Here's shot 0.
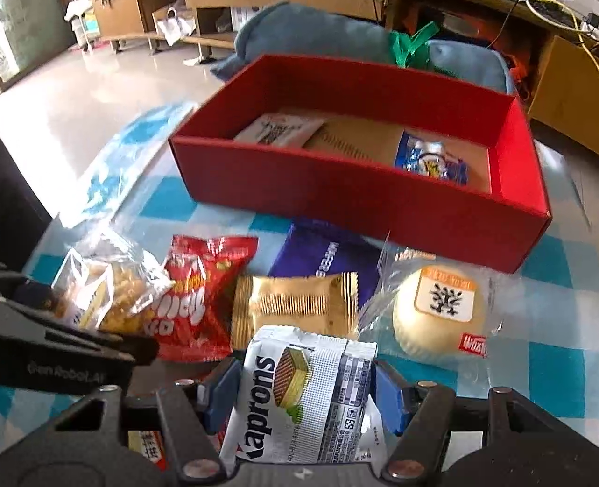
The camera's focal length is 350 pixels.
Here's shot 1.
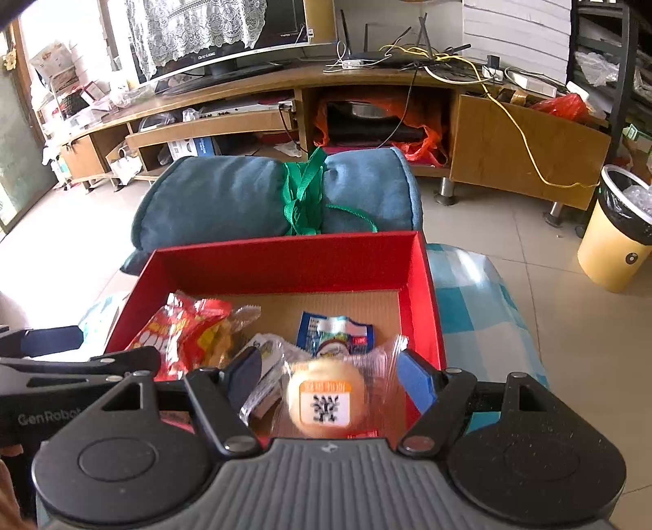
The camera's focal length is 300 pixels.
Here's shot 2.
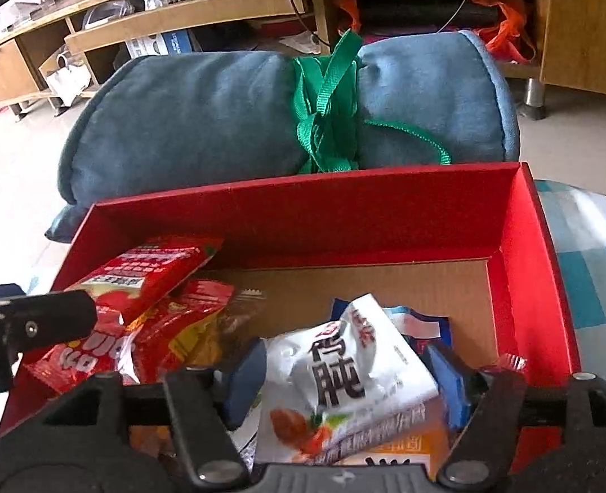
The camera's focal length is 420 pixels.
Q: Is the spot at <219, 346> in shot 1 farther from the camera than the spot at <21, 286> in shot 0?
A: yep
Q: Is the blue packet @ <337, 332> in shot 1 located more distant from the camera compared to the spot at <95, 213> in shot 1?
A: nope
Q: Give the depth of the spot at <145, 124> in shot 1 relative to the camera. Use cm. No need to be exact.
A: 84 cm
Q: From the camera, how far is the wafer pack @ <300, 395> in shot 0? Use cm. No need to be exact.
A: 12 cm
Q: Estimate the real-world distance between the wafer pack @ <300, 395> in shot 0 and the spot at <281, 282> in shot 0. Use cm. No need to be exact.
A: 10 cm
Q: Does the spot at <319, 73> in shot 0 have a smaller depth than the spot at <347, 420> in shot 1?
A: nope
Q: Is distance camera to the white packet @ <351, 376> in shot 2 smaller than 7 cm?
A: nope
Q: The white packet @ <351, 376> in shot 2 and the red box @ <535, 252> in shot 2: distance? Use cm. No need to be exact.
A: 11 cm
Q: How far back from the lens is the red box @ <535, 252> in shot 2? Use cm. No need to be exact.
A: 18 cm
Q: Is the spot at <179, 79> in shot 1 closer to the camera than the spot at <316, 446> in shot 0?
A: nope
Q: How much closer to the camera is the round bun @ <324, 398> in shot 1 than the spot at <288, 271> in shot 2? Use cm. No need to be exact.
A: 9 cm
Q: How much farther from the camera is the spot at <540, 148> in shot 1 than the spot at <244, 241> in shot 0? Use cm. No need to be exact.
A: 30 cm
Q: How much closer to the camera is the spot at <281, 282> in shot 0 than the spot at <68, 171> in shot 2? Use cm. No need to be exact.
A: 7 cm
